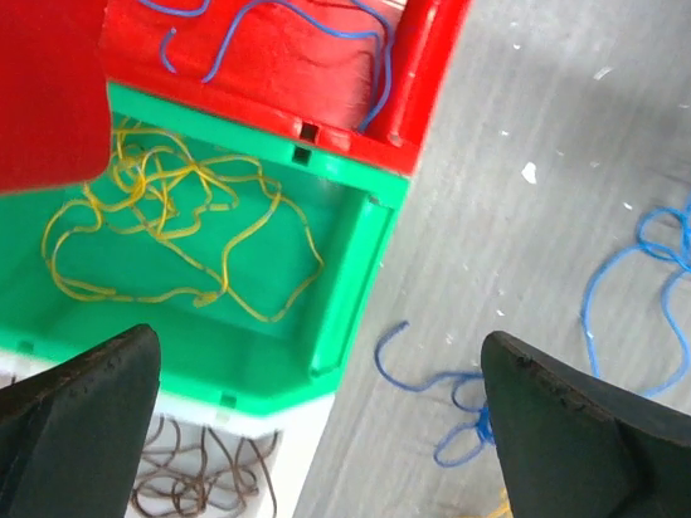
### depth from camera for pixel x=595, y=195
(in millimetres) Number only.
316

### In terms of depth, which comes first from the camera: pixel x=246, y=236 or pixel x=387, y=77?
pixel x=387, y=77

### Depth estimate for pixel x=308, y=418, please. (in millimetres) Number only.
281

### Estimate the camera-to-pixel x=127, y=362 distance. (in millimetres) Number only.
122

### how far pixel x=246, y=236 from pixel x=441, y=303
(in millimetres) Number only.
120

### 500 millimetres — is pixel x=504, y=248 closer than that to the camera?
yes

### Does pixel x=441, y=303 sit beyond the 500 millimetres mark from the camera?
no

